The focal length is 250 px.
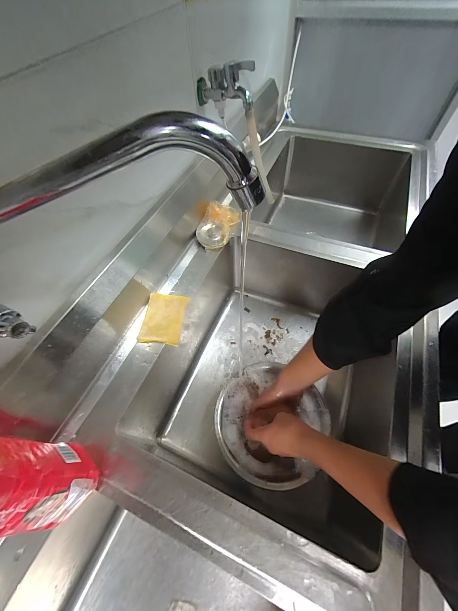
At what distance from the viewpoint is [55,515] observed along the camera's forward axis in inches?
11.87

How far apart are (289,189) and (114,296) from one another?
99.2 cm

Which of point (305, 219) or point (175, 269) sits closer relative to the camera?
point (175, 269)

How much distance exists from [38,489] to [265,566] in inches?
11.10

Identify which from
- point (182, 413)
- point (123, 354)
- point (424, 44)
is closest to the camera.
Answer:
point (123, 354)

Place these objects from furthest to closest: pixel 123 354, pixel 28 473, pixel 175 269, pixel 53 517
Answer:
pixel 175 269 → pixel 123 354 → pixel 53 517 → pixel 28 473

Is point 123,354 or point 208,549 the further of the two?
point 123,354

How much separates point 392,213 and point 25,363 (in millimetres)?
1163

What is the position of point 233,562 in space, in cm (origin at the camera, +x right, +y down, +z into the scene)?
(0.5, 32.6, 31.1)

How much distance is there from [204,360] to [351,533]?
1.552ft

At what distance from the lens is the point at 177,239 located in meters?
0.625

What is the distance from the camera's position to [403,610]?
27.9 cm

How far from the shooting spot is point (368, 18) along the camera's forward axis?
0.791 metres

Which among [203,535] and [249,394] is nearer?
[203,535]

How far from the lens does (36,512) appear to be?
0.269 metres

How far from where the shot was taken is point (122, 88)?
53.5 cm

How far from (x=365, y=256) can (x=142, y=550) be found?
2.579 ft

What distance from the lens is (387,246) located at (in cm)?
87.0

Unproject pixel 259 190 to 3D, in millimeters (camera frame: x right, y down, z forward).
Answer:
(20, -75, 161)

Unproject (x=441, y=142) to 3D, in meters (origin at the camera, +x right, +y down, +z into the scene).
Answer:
(0.770, -0.591, 0.890)

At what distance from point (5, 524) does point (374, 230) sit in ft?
3.745

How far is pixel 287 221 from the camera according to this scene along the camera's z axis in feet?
3.349

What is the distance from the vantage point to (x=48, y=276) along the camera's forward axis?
13.86 inches
